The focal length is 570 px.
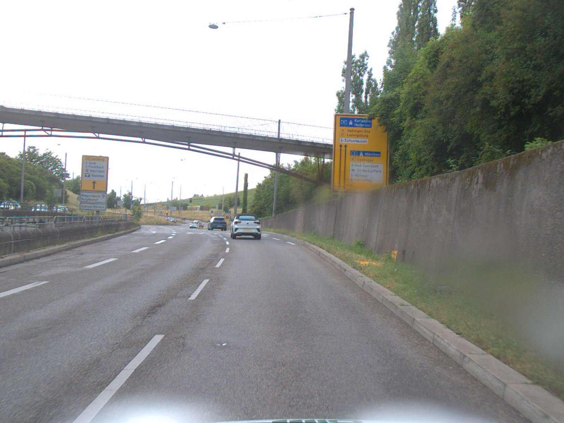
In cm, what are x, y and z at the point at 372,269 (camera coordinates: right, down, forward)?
(215, 131, 1345)

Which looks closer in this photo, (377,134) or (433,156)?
(433,156)

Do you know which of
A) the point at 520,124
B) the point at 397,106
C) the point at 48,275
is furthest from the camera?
the point at 397,106

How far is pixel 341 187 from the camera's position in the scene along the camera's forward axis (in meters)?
27.3

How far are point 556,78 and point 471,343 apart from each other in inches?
226

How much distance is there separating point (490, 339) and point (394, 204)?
439 inches

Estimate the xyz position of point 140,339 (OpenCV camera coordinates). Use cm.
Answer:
(-171, 147, 688)

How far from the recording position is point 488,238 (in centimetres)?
959

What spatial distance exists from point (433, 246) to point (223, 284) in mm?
4715

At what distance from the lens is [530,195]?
8.29 m

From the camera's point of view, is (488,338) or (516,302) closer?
(488,338)

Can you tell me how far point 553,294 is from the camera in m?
7.18

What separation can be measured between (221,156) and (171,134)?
186 inches

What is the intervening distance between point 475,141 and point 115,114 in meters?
30.8

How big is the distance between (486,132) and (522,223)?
19.0 ft

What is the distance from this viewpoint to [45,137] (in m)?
43.3

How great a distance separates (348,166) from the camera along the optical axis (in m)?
27.4

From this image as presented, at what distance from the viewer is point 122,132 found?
43.4m

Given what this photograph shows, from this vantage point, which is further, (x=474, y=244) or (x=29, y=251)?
(x=29, y=251)

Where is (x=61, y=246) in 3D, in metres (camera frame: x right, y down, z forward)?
(-8.22, 1.25, 21.27)

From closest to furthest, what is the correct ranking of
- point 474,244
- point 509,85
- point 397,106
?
1. point 474,244
2. point 509,85
3. point 397,106

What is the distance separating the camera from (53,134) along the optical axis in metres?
43.4

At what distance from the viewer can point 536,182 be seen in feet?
26.3
